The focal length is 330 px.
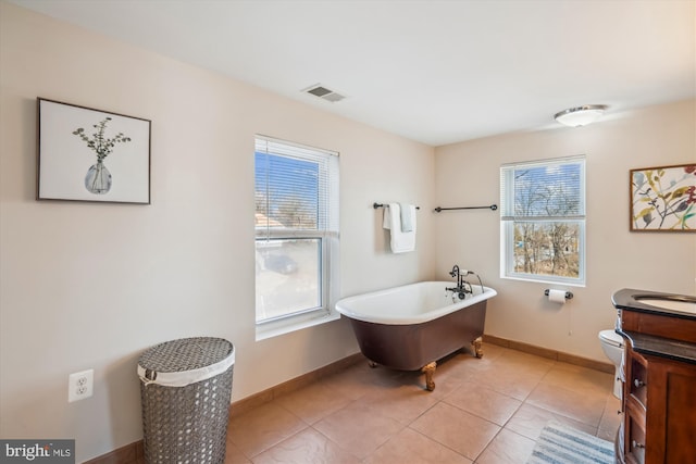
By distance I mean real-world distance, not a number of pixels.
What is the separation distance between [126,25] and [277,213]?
4.49 ft

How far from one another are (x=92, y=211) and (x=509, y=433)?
2667 millimetres

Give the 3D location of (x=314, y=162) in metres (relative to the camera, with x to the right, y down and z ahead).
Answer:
(-0.28, -0.59, 2.79)

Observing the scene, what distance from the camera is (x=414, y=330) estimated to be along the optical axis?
2410 mm

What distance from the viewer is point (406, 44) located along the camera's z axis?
1749 millimetres

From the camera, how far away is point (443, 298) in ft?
11.5

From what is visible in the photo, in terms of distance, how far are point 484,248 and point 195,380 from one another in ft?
10.0

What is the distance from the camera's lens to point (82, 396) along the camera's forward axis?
1610 millimetres

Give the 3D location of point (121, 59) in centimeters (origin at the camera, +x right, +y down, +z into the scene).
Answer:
(-120, -91, 173)

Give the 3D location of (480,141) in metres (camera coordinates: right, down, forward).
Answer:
(1.46, -1.00, 3.61)

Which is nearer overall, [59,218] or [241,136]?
[59,218]

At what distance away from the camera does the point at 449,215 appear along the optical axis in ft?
12.7

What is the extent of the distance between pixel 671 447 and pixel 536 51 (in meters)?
1.92

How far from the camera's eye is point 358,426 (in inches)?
81.7

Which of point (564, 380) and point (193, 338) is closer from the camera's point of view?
point (193, 338)

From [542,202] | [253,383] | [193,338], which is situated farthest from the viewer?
[542,202]

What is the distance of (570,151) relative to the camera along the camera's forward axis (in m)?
3.02

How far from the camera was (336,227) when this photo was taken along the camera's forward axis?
113 inches

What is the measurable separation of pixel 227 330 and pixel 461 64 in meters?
2.23

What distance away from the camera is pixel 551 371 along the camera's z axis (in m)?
2.87

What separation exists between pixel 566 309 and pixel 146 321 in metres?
3.40

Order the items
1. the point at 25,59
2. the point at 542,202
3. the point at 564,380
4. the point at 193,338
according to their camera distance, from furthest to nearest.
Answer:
the point at 542,202 > the point at 564,380 > the point at 193,338 > the point at 25,59

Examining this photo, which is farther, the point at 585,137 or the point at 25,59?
the point at 585,137
